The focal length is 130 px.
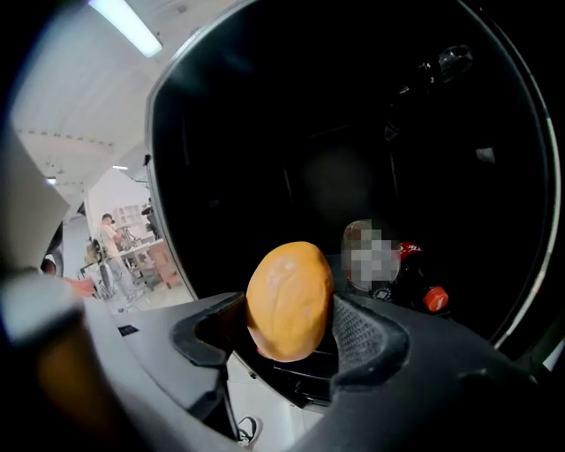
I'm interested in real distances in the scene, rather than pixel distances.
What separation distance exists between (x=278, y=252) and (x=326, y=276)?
1.52 inches

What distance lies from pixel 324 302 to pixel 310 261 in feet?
0.094

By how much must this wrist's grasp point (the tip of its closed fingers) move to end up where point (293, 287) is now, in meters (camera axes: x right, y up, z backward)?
(0.012, 0.014, 0.025)

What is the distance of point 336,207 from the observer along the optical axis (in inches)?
13.59

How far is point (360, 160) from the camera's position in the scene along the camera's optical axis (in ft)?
0.928

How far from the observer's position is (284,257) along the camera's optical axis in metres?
0.095

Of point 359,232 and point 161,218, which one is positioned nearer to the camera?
point 161,218

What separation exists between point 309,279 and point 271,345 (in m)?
0.055

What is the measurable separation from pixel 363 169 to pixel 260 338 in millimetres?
371

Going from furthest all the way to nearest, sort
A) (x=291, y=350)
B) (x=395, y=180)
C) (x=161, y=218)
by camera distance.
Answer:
(x=395, y=180), (x=161, y=218), (x=291, y=350)

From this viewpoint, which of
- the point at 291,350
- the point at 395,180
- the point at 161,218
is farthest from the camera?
the point at 395,180

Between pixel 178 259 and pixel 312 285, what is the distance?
16.3cm

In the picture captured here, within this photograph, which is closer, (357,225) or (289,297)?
(289,297)

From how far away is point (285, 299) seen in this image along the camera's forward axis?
8.0cm

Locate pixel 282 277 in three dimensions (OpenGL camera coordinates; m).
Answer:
(-0.002, -0.034, -0.086)

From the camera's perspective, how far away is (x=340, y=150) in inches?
11.62

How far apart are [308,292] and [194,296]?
0.171 meters

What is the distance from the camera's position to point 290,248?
0.098m

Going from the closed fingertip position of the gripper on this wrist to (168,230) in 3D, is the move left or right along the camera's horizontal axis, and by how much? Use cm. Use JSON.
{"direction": "left", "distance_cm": 13.1}

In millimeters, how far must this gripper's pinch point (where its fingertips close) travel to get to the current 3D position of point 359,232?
234

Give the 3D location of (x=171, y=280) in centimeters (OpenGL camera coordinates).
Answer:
(-180.2, -84.7, -166.9)

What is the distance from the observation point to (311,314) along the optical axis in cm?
7.5

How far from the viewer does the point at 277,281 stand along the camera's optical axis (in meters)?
0.085

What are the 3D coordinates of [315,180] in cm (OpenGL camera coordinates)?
(8.2, 12.6, -34.4)

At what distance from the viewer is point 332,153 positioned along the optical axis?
0.305 m

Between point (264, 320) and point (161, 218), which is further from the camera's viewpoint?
point (161, 218)

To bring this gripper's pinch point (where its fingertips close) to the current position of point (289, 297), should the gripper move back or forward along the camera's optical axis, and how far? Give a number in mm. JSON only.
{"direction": "back", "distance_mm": 27}
